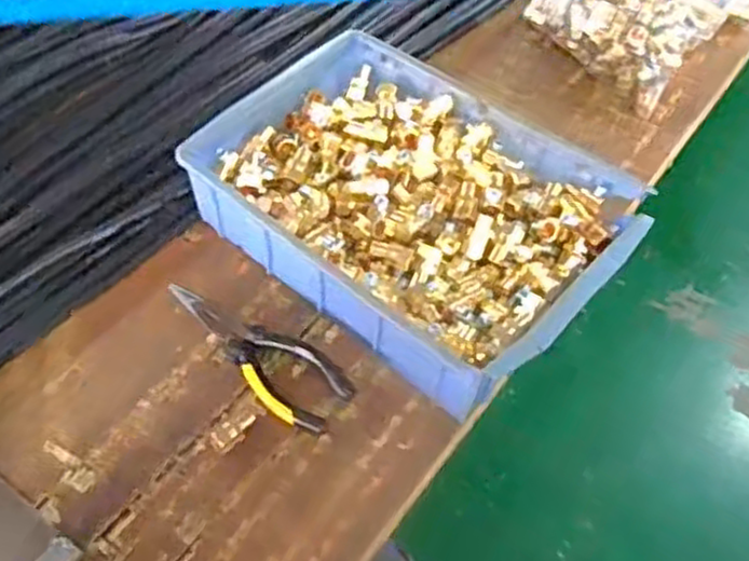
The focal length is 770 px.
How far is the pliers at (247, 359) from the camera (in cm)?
55.3
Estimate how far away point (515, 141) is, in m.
0.56
